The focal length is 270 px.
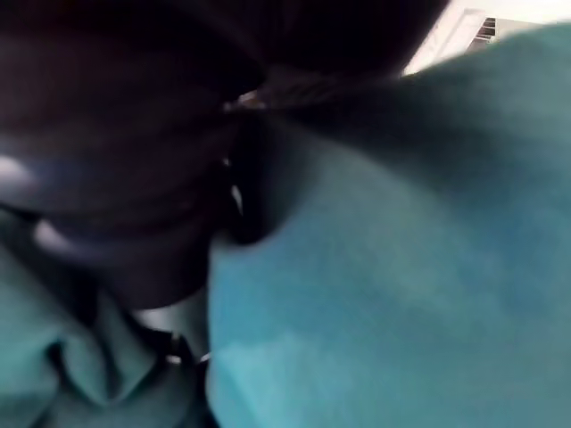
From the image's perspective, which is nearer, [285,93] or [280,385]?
[280,385]

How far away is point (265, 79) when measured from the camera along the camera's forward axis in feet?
0.217

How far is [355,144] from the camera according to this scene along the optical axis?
49mm

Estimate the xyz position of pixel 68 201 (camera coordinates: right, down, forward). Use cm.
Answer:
(-4.9, -0.6, 6.3)

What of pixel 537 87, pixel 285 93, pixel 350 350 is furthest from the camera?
pixel 285 93

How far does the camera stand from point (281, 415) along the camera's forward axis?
65 millimetres

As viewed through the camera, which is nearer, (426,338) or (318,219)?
(426,338)

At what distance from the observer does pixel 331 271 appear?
0.231ft

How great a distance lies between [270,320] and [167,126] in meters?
0.054

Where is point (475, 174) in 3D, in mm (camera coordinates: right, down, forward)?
(45, -12, 62)

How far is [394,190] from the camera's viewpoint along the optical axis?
0.069 meters

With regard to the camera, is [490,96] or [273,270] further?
[273,270]

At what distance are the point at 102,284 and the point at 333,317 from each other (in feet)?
0.180

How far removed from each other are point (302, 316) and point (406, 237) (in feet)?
0.108

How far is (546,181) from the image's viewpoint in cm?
5.3

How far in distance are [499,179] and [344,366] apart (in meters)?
0.055

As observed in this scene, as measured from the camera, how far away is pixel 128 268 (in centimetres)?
6.6

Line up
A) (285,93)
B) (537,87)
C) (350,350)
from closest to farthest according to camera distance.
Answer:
(537,87) < (350,350) < (285,93)

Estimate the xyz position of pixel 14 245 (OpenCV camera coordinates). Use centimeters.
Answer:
(-3.8, 0.3, 3.8)

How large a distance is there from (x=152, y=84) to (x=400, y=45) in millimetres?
42

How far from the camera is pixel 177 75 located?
30 millimetres

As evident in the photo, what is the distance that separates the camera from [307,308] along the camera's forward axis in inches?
2.77
